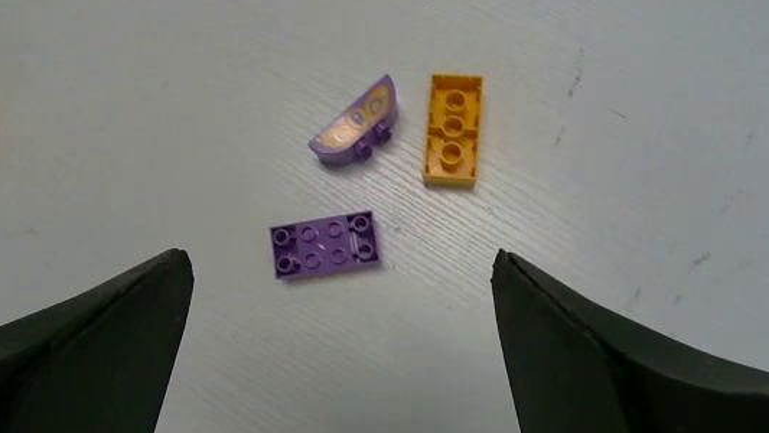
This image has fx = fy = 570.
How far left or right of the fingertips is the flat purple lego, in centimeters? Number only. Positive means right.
-1.8
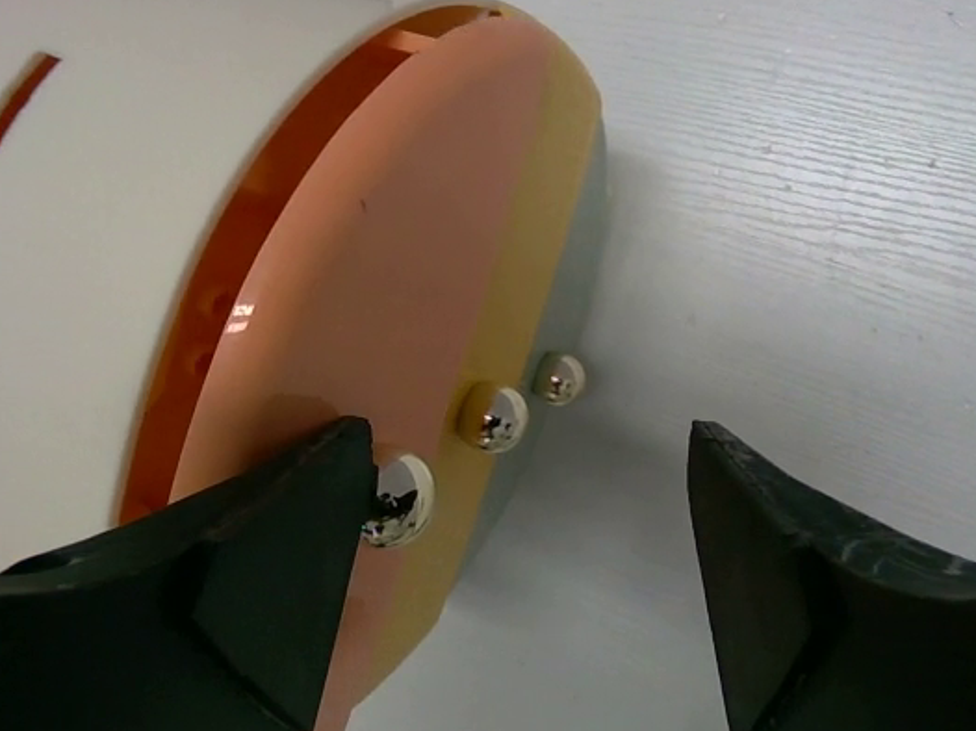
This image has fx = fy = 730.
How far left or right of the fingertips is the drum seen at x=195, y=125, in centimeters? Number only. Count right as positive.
-5.6
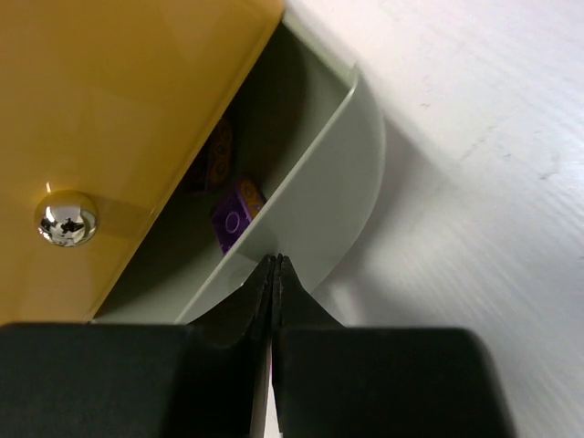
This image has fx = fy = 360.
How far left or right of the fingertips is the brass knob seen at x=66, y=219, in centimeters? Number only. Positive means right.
-8.3
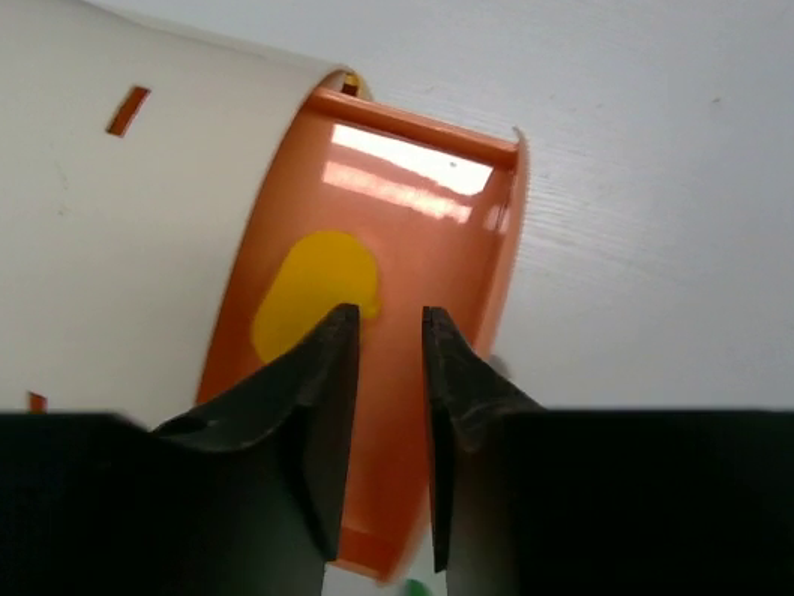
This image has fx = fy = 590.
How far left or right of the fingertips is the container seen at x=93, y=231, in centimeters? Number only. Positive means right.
-10.2
